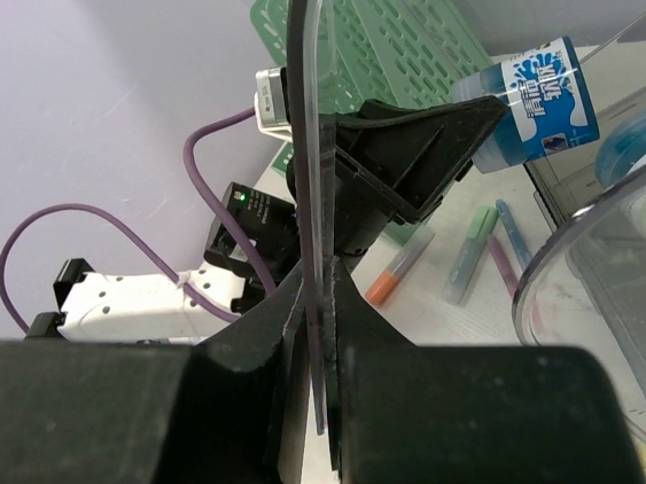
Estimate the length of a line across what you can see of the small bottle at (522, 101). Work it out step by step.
Actual span ~ 6.1 cm
Edges: (508, 59), (541, 157)
Apparent span = sqrt((541 - 508)**2 + (157 - 59)**2) = 103 px
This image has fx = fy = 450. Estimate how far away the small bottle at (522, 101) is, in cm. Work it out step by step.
Depth = focal length * actual span / apparent span = 450 * 6.1 / 103 = 26.7 cm
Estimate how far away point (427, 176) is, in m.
0.270
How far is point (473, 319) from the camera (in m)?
0.462
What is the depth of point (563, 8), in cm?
54.1
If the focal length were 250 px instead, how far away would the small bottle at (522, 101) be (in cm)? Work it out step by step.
Depth = focal length * actual span / apparent span = 250 * 6.1 / 103 = 14.8 cm
